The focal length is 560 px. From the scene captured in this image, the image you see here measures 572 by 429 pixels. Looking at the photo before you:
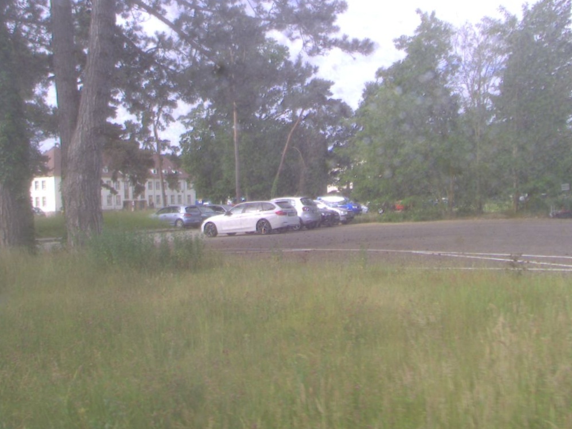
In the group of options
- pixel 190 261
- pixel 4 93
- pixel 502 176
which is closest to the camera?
pixel 190 261

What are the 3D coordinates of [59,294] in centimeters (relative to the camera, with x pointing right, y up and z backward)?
(-285, -96, -707)

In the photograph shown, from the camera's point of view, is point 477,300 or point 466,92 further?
point 466,92

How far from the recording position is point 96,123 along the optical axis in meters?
11.6

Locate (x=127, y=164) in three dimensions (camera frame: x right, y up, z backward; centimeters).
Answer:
(-1176, 356, -4169)

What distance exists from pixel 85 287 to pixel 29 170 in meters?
4.78

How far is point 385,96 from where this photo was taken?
88.3 ft

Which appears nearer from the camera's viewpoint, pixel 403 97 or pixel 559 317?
pixel 559 317

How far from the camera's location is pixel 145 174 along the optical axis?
38321 mm

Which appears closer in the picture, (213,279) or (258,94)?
(213,279)

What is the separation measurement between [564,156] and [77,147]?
2507 centimetres

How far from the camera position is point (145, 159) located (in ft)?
128

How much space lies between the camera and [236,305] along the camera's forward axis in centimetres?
623

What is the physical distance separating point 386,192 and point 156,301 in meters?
25.6

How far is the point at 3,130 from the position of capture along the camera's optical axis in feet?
35.8

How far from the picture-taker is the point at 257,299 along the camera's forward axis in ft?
20.9

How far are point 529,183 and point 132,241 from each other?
2221cm

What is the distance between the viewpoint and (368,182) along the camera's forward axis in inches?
1236

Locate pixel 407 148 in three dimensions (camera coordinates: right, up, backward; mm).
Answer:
(5699, 2998, -26565)

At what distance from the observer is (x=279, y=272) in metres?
8.66

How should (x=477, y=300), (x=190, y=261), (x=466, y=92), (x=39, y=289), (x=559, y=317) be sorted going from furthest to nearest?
(x=466, y=92) > (x=190, y=261) > (x=39, y=289) > (x=477, y=300) > (x=559, y=317)

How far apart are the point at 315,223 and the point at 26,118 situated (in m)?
16.4

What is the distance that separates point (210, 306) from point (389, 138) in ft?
77.9
